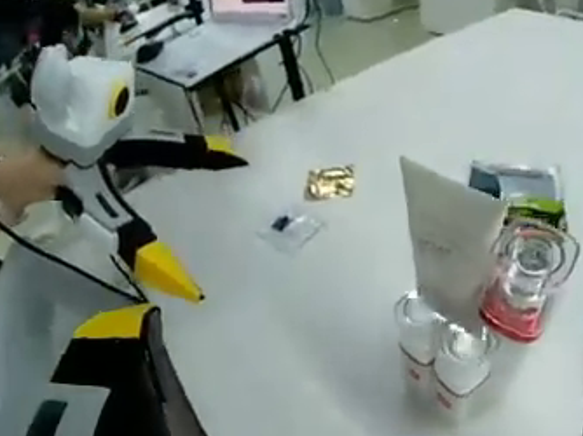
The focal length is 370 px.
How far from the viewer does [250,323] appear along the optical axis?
36.2 centimetres

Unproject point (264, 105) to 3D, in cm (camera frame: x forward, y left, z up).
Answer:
(218.8, 17.9, 67.6)

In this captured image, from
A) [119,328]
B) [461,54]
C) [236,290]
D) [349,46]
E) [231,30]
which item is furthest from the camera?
[349,46]

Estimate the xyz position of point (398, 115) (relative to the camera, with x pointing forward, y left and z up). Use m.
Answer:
(0.560, -0.171, 0.163)

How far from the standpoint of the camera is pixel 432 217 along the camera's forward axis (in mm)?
176

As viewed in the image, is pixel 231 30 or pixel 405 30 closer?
pixel 231 30

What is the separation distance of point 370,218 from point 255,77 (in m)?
1.892

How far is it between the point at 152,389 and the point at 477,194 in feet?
0.461

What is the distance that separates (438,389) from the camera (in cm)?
19.8

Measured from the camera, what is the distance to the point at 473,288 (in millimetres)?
179

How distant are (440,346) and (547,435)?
14.3cm

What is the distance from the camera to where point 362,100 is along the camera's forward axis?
0.630m

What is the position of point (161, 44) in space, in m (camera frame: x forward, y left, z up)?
(0.796, 0.338, 0.398)

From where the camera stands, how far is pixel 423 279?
21.3cm

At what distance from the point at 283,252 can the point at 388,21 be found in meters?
3.495

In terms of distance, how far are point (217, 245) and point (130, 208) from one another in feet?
0.695

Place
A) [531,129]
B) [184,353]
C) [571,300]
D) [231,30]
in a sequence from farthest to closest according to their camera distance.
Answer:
[231,30]
[531,129]
[184,353]
[571,300]

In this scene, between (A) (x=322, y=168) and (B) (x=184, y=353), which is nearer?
(B) (x=184, y=353)

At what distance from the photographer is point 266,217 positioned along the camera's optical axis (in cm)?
47.0

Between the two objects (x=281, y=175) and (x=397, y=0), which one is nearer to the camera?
(x=281, y=175)

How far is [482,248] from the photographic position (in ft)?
0.516

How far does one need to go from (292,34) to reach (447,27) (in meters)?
2.429

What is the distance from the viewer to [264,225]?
1.508 feet
